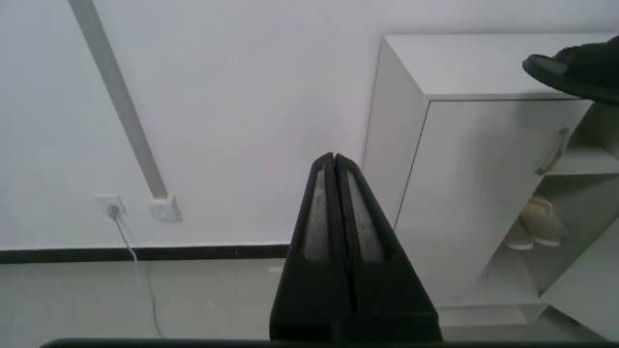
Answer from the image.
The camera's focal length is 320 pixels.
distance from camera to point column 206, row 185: 80.7cm.
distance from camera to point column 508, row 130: 42.0cm.
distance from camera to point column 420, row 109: 40.3cm.
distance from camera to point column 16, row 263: 100.1cm.
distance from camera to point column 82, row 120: 68.1cm.
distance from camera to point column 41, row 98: 64.5cm.
